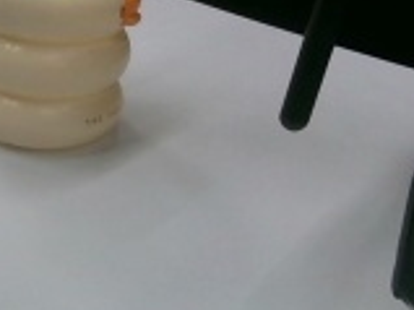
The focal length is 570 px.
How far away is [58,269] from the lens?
0.772ft

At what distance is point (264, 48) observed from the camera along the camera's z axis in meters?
0.564

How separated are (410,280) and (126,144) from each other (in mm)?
261

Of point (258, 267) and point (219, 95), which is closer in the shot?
point (258, 267)

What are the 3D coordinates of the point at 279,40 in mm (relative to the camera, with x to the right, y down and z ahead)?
(69, -114, 595)

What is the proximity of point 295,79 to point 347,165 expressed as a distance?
0.518ft

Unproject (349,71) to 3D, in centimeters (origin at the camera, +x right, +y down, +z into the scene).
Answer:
(12.2, -7.4, 54.5)

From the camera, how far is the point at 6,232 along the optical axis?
0.809ft

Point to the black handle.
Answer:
[319, 27]

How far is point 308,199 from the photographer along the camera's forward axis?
13.12 inches

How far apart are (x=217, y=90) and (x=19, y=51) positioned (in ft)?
0.638

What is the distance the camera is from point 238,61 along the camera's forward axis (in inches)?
20.31

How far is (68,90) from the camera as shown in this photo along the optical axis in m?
0.298

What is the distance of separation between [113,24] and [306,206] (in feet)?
0.467

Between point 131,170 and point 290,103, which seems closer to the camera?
point 290,103

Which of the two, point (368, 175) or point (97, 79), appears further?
point (368, 175)

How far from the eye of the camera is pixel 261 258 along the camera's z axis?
0.276 metres

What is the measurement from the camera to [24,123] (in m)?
0.299
